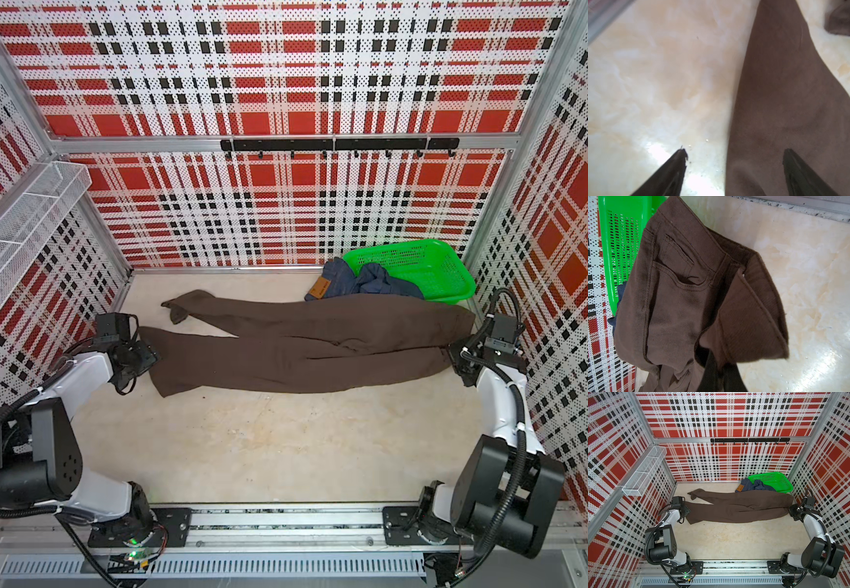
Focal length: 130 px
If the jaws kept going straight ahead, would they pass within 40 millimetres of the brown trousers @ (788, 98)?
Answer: Nope.
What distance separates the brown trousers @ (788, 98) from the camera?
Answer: 170 millimetres.
